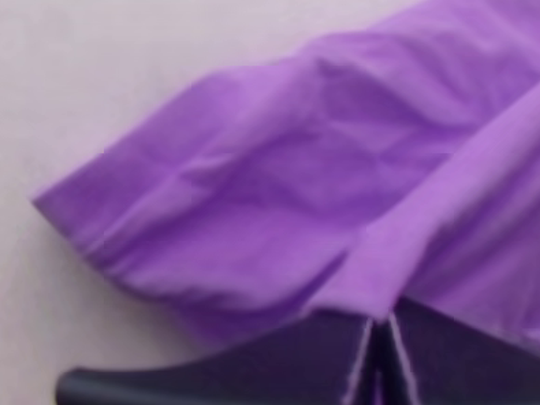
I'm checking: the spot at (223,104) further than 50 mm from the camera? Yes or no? yes
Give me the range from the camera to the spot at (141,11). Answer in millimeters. About 123 mm.
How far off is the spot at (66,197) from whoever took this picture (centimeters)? The camera is 10.5 cm from the spot at (66,197).
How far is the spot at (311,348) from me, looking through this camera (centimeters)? Approximately 6.8 cm.
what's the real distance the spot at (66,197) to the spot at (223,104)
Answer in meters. Estimated: 0.047 m.
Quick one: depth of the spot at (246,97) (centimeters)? Estimated at 12.4 cm.
